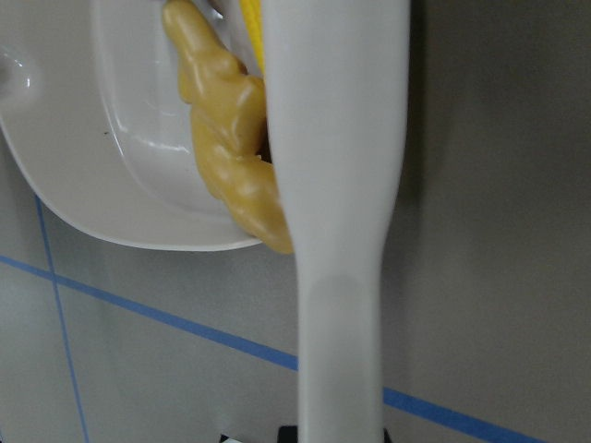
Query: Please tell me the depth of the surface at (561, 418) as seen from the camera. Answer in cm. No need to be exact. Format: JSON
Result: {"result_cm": 17}
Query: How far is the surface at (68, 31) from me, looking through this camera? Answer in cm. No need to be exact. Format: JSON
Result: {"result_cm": 28}
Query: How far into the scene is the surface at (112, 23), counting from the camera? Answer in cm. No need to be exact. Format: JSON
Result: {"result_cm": 28}
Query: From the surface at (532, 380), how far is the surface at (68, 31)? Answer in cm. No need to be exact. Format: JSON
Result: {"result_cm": 33}
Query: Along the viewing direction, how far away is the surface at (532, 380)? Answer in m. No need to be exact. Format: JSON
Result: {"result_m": 0.18}
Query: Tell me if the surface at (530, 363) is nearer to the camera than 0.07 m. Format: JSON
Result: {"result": false}
